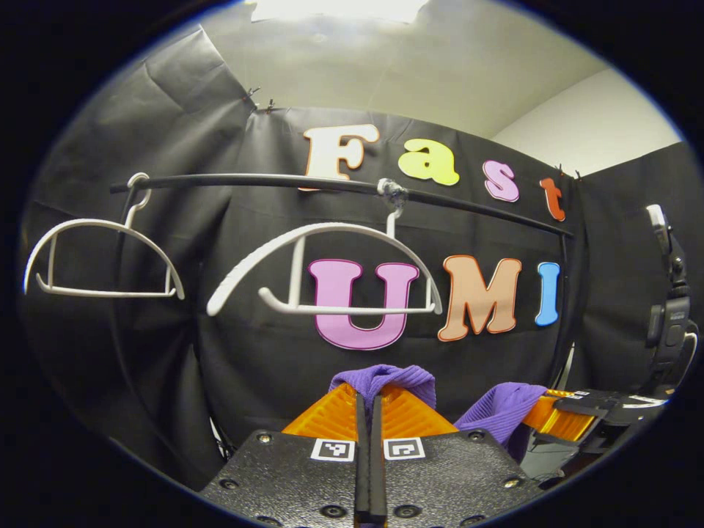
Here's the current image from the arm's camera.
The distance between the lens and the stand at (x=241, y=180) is 23.7 cm.
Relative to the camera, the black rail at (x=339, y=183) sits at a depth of 26.2 cm.
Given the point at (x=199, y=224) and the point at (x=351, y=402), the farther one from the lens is the point at (x=199, y=224).
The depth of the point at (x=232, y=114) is 59.3 cm.
